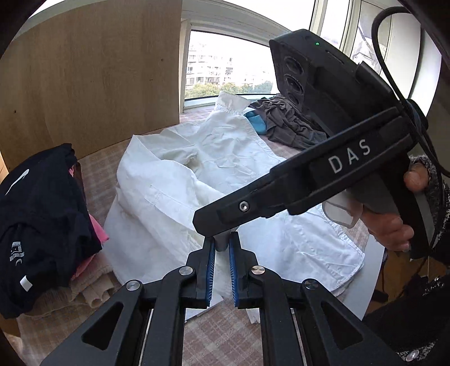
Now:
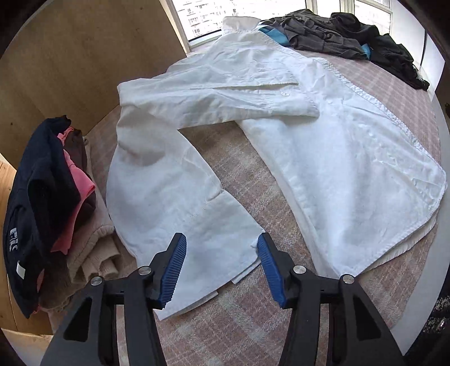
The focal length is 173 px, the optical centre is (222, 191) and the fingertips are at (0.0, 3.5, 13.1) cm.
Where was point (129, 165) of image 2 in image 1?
[125, 221]
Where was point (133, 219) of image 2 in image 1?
[128, 264]
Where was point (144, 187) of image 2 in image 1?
[139, 244]
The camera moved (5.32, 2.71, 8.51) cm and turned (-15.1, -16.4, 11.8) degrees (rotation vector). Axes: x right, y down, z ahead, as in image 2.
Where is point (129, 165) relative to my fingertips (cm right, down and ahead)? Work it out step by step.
In image 1: (125, 221)
Lens distortion: noticeable, but triangulation still works here
Corrected for the turn = (125, 221) rotated by (15.1, 16.4, -11.8) degrees = (186, 187)
Parallax in x = 186 − 129 = 57 px
Pixels from centre = 186 − 222 = -36 px
Depth = (focal length × move right − pixels from centre × move ahead) / parallax = (173 × 5.32 − (-36) × 8.51) / 57 = (920.36 − (-306.36)) / 57 = 1226.72 / 57 = 21.5 cm
Right of the camera ≈ -13.0 cm
Down from the camera ≈ -3.6 cm
Offset = (right, down, depth) − fingertips = (-13.0, -3.6, 21.5) − (0.0, 3.5, 13.1) = (-13.0, -7.1, 8.4) cm
Between the fingers? no
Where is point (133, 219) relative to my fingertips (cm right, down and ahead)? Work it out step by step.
In image 1: (128, 264)
Lens distortion: noticeable, but triangulation still works here
Corrected for the turn = (128, 264) rotated by (15.1, 16.4, -11.8) degrees = (199, 221)
Parallax in x = 199 − 133 = 66 px
Pixels from centre = 199 − 222 = -23 px
Depth = (focal length × move right − pixels from centre × move ahead) / parallax = (173 × 5.32 − (-23) × 8.51) / 66 = (920.36 − (-195.73)) / 66 = 1116.09 / 66 = 16.9 cm
Right of the camera ≈ -9.6 cm
Down from the camera ≈ 3.0 cm
Offset = (right, down, depth) − fingertips = (-9.6, 3.0, 16.9) − (0.0, 3.5, 13.1) = (-9.6, -0.5, 3.8) cm
Between the fingers? no
